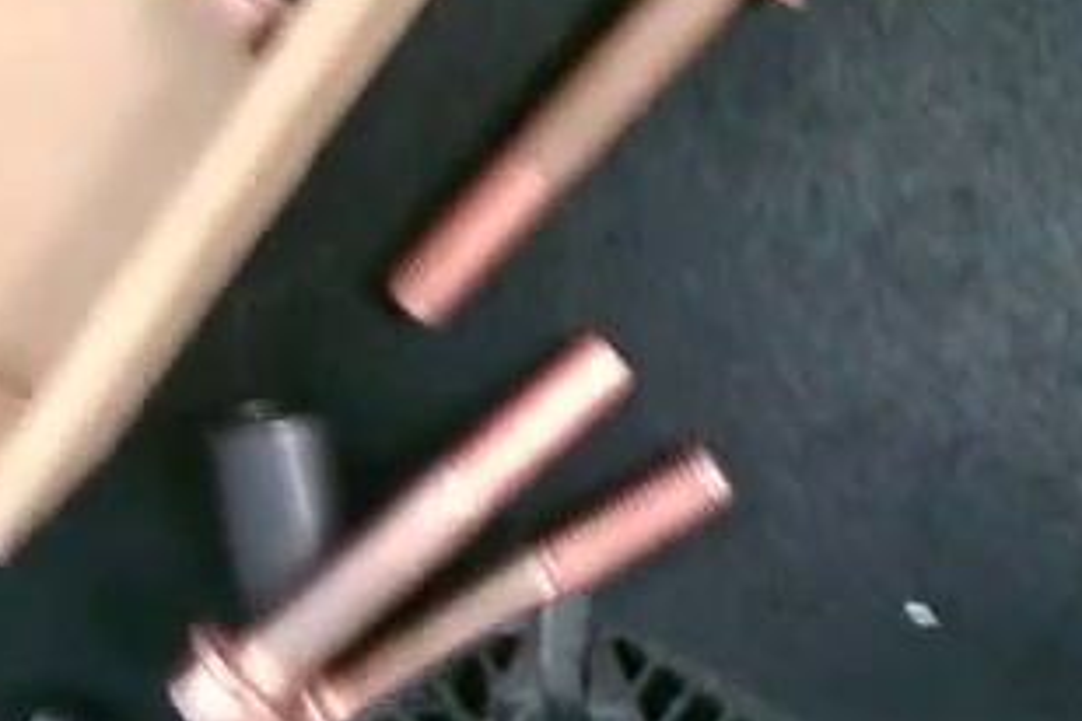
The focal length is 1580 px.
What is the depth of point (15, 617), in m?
0.224
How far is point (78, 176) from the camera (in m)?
0.209
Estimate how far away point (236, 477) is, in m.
0.218
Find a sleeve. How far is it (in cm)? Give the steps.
Location: (281, 502)
Opposite edges: (259, 405), (296, 590)
Apparent size = √((296 - 259)² + (590 - 405)²) = 189 px
Real size ≈ 2.6 cm
Depth = focal length · real size / apparent size = 1580 · 2.6 / 189 = 21.7 cm
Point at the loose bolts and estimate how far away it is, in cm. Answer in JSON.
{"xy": [593, 103], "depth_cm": 20.2}
